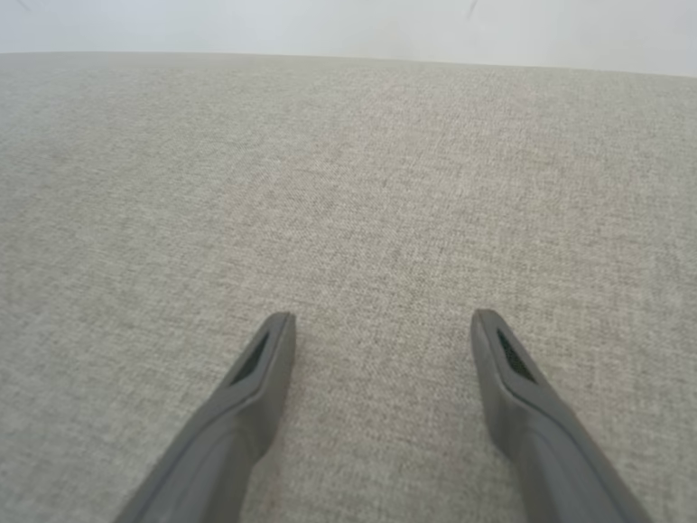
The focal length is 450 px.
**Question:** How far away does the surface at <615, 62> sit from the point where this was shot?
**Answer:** 38.3 cm.

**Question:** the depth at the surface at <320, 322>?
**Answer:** 11.0 cm.

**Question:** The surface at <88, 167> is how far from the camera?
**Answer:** 19.0 cm.

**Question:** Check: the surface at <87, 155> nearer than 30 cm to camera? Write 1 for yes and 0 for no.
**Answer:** 1

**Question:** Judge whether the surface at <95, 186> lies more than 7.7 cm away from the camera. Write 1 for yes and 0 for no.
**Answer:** 1

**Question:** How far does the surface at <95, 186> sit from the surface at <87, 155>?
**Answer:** 3.3 cm.

